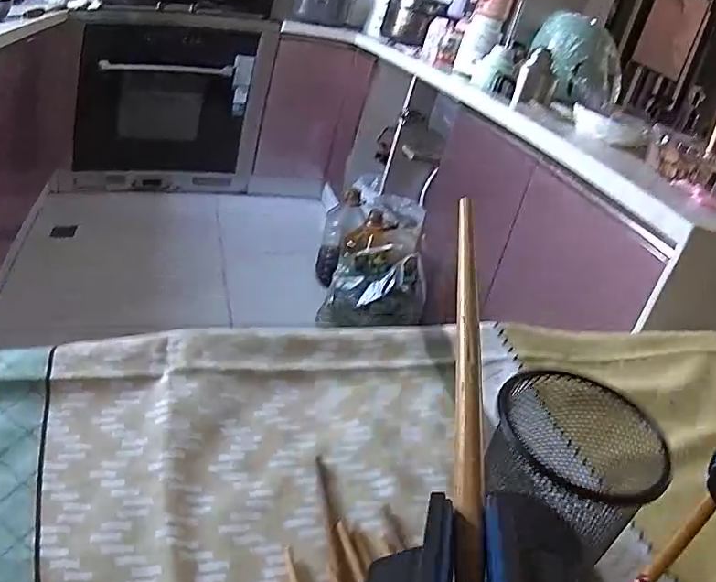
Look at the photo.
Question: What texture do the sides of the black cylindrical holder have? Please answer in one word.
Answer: Mesh

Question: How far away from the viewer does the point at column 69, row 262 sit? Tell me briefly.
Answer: It's about 1.89 metres away.

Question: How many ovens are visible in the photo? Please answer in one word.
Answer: One

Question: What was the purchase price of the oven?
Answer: The photo cannot show that.

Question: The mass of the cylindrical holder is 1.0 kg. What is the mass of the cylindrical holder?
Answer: The mass of the cylindrical holder is 1.0 kg.

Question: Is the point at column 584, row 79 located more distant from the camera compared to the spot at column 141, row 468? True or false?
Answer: true

